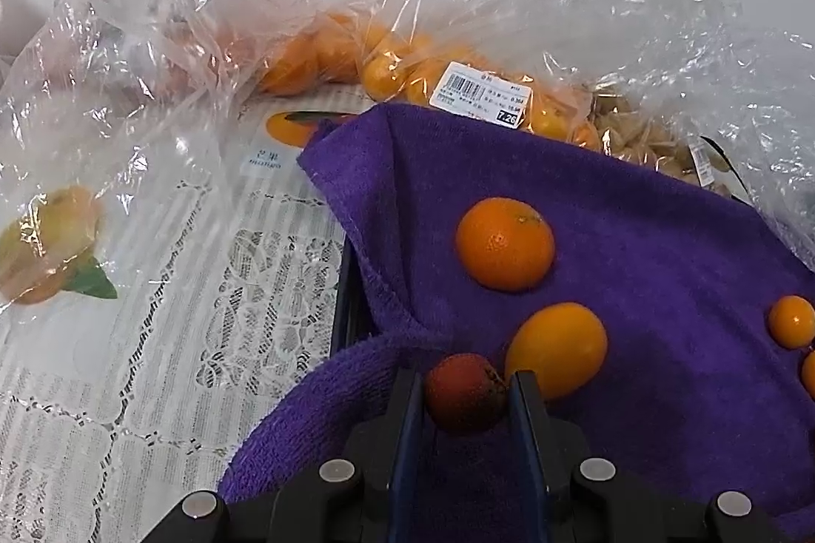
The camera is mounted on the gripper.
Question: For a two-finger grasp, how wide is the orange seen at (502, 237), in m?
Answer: around 0.041 metres

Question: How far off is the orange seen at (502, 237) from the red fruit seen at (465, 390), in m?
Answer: around 0.081 metres

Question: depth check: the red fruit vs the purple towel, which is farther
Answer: the purple towel

